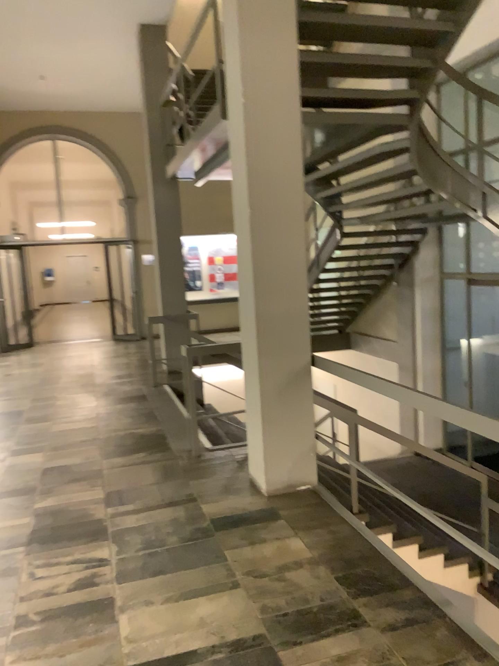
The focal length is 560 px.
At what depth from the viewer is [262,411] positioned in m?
3.63

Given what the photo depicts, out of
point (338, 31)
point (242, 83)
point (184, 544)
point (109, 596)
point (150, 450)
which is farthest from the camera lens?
point (150, 450)

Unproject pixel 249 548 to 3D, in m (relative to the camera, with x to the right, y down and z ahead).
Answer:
(0.01, 1.20, 2.99)

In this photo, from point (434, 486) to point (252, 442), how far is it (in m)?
1.35

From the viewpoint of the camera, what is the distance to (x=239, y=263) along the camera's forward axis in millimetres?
3500

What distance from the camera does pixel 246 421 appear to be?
12.3 feet

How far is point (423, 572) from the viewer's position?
2549 millimetres

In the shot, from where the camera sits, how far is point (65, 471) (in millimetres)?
4289

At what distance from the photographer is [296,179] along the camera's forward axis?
11.5ft

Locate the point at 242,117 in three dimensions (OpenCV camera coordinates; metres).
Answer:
(-0.04, -1.27, 3.39)

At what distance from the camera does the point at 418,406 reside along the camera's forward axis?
245 centimetres

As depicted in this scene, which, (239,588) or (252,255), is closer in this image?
(239,588)

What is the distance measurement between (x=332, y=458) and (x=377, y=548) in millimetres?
844

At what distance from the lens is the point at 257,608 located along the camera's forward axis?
2459 mm

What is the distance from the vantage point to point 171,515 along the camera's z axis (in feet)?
11.3

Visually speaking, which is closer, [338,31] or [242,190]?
[242,190]

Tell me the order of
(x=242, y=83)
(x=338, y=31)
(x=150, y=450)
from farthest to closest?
(x=150, y=450)
(x=338, y=31)
(x=242, y=83)

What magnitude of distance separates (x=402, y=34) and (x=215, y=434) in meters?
3.48

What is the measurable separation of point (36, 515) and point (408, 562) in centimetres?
231

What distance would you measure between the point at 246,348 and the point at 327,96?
2261mm

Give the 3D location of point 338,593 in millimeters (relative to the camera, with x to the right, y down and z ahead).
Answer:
(408, 1218, 2533)

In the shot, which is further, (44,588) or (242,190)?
(242,190)

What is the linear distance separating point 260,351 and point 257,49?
1859 mm
